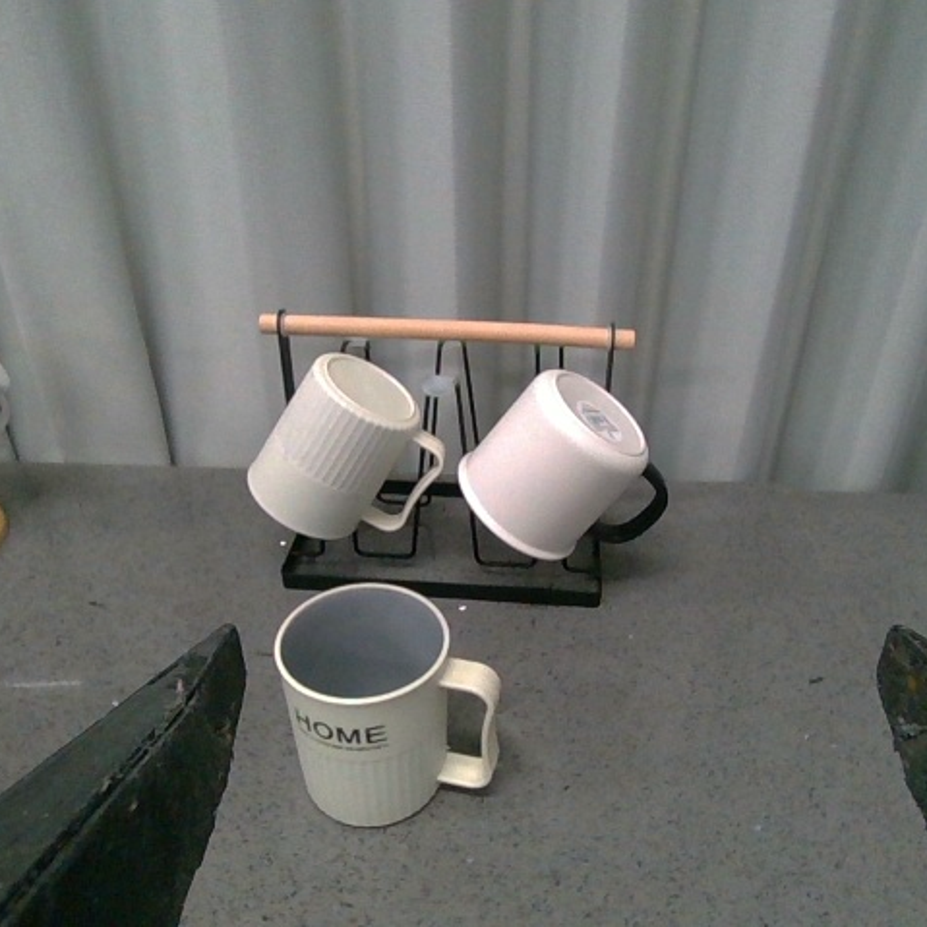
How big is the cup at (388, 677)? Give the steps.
Real size: about 11.8 cm
Endpoints: (366, 582), (419, 808)
Size in the image = sqrt((419 - 366)^2 + (808 - 582)^2) = 232 px
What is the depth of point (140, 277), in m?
0.633
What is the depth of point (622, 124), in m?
0.553
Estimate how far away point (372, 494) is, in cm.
50.8
